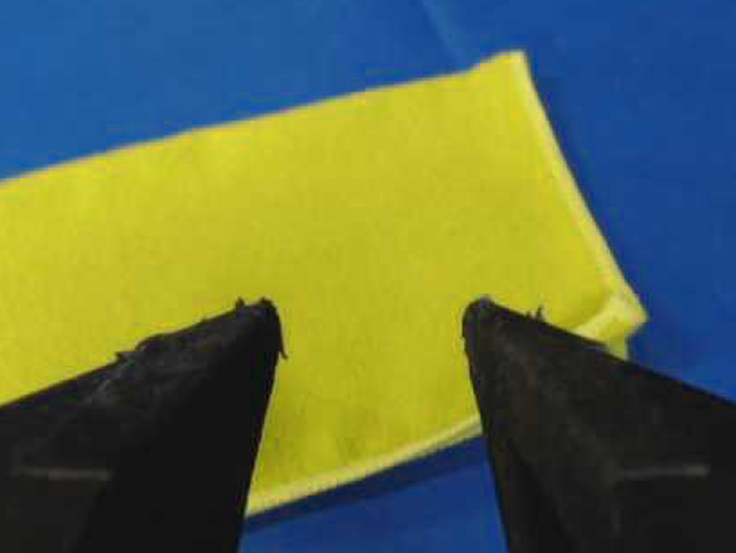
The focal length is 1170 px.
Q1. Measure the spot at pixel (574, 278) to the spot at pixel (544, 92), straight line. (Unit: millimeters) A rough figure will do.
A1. 89 millimetres

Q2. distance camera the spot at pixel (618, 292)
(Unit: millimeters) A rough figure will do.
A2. 368 millimetres

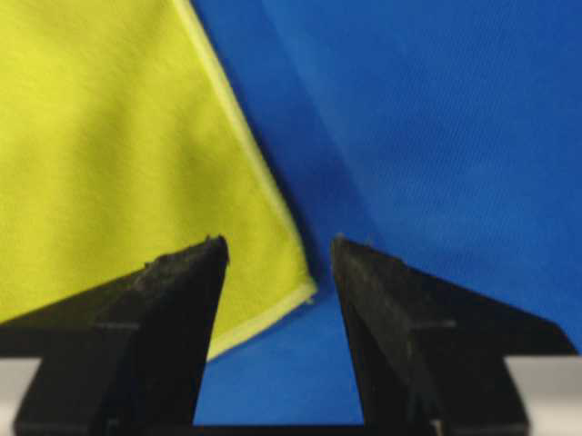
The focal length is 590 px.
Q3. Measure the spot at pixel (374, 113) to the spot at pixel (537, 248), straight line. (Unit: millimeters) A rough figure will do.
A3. 82 millimetres

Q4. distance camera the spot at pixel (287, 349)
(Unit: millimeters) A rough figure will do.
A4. 224 millimetres

